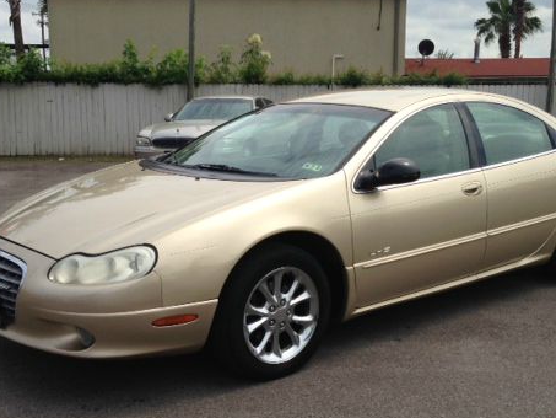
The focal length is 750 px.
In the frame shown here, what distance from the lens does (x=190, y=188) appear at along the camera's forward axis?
4.07 metres

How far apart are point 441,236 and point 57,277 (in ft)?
7.34

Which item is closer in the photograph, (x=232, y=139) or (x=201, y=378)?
(x=201, y=378)

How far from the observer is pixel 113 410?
11.5 ft

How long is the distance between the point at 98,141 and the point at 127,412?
1521 cm

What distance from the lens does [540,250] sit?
5219mm

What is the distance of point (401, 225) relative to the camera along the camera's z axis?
424 centimetres

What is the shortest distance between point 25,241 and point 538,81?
28.6m

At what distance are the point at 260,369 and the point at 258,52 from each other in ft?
53.8

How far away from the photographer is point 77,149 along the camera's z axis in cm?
1801

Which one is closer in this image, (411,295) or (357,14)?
(411,295)

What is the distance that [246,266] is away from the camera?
144 inches

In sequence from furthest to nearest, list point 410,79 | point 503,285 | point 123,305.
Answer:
point 410,79, point 503,285, point 123,305

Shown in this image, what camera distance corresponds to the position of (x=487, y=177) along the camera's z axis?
474 cm

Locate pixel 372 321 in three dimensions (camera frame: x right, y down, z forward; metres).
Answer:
(0.61, 0.72, 4.80)

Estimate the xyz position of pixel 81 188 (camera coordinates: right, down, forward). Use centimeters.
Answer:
(-118, -12, 448)

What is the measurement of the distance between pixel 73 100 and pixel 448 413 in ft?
52.2

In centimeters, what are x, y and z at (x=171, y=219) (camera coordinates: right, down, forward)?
(-52, 5, 362)

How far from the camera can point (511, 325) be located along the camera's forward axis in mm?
4674

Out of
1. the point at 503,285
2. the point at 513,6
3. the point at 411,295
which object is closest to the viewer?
the point at 411,295

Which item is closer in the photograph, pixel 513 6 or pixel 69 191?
pixel 69 191

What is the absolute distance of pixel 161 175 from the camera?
450cm

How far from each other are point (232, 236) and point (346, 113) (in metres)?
1.48
